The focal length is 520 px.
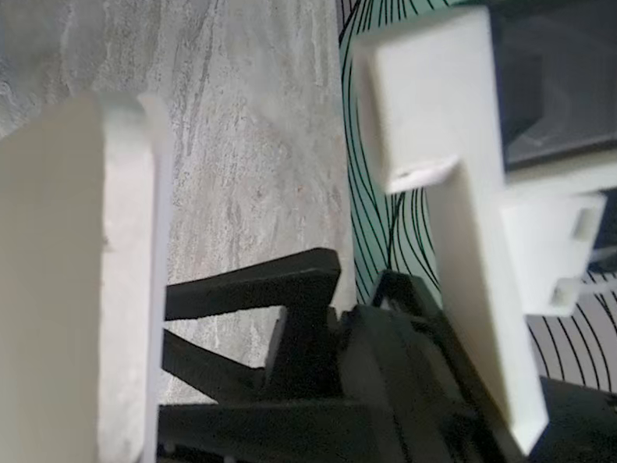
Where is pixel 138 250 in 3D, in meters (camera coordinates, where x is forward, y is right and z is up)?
(0.086, -0.029, -0.003)

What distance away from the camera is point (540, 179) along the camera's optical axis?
127 millimetres

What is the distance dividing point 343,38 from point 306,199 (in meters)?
0.200

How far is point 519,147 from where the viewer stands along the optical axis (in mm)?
125

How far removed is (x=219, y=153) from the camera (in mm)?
426

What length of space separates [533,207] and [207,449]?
0.085m

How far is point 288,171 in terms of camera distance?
1.685 ft

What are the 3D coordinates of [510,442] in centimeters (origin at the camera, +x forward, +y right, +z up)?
(14.2, 4.4, -4.7)

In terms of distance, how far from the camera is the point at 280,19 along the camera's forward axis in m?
0.488

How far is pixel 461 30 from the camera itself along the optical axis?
120 millimetres

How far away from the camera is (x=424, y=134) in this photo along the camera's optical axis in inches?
4.88

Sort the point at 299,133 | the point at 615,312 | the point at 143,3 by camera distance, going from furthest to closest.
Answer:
1. the point at 615,312
2. the point at 299,133
3. the point at 143,3

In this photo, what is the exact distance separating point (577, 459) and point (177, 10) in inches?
13.31

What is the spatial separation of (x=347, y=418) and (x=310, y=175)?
421mm

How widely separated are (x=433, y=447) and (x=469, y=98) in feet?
0.233

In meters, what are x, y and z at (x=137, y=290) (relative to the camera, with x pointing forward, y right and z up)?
(0.086, -0.029, -0.009)

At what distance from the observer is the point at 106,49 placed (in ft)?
1.057

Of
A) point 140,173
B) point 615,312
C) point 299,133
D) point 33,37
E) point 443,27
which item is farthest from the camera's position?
point 615,312

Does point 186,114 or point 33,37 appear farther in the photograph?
point 186,114

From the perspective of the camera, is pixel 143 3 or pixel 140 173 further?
pixel 143 3

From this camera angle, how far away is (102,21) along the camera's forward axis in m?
0.318

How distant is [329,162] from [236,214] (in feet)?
0.516

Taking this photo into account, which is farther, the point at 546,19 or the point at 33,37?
the point at 33,37
